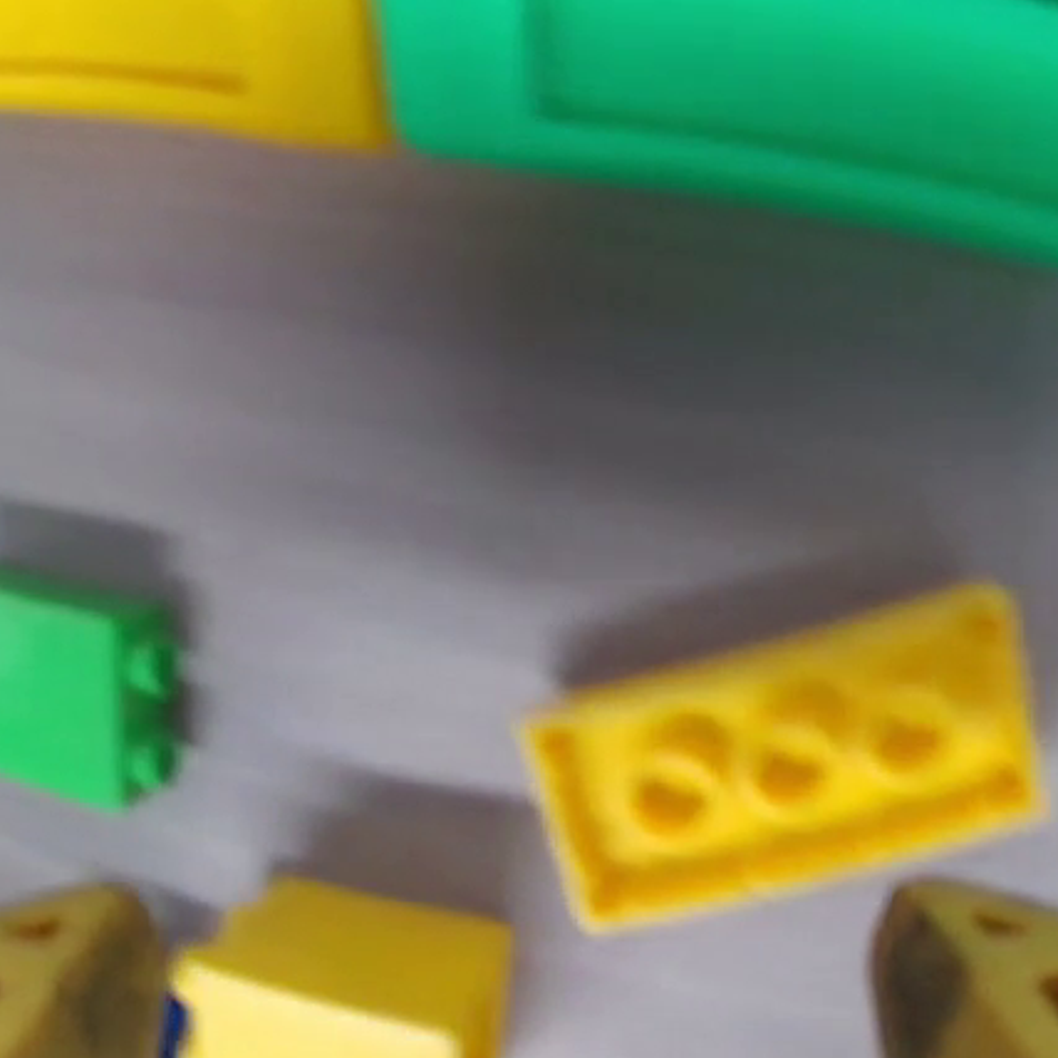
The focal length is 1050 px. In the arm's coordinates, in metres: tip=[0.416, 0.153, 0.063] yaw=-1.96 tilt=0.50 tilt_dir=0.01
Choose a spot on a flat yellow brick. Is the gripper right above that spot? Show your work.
Flat yellow brick: pixel (789, 756)
Going straight down, the gripper lands at: (610, 802)
Gap right in the image ≈ 0.023 m
Gap up in the image ≈ 0.006 m
Image right, in the arm's axes = (cos(yaw), sin(yaw)) = (cos(-1.96), sin(-1.96)) = (-0.379, -0.925)
Image up, in the arm's axes = (-sin(yaw), cos(yaw)) = (0.925, -0.379)
Move = gap right × image right + gap up × image up = 0.023 × (-0.379, -0.925) + 0.006 × (0.925, -0.379) = (-0.003, -0.024) m
Goal = tip + move = (0.416, 0.153) + (-0.003, -0.024) = (0.413, 0.129) m
Length of the move = √((-0.003)² + (-0.024)²) = 0.024 m
Lined up (within 0.02 m)? 0.024 ≥ 0.02, so no
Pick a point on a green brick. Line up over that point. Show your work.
Green brick: pixel (55, 680)
Going straight down, the gripper lands at: (610, 802)
Gap right in the image ≈ -0.083 m
Gap up in the image ≈ 0.010 m
Image right, in the arm's axes = (cos(yaw), sin(yaw)) = (cos(-1.96), sin(-1.96)) = (-0.379, -0.925)
Image up, in the arm's axes = (-sin(yaw), cos(yaw)) = (0.925, -0.379)
Move = gap right × image right + gap up × image up = -0.083 × (-0.379, -0.925) + 0.010 × (0.925, -0.379) = (0.041, 0.073) m
Goal = tip + move = (0.416, 0.153) + (0.041, 0.073) = (0.457, 0.226) m
Length of the move = √(0.041² + 0.073²) = 0.084 m
Lined up before the move (within 0.02 m)? 0.084 ≥ 0.02, so no
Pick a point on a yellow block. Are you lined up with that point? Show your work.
Yellow block: pixel (343, 1024)
Going straight down, the gripper lands at: (610, 802)
Gap right in the image ≈ -0.031 m
Gap up in the image ≈ -0.029 m
Image right, in the arm's axes = (cos(yaw), sin(yaw)) = (cos(-1.96), sin(-1.96)) = (-0.379, -0.925)
Image up, in the arm's axes = (-sin(yaw), cos(yaw)) = (0.925, -0.379)
Move = gap right × image right + gap up × image up = -0.031 × (-0.379, -0.925) + (-0.029) × (0.925, -0.379) = (-0.015, 0.040) m
Goal = tip + move = (0.416, 0.153) + (-0.015, 0.040) = (0.401, 0.193) m
Length of the move = √((-0.015)² + 0.040²) = 0.043 m
Lined up (within 0.02 m)? 0.043 ≥ 0.02, so no
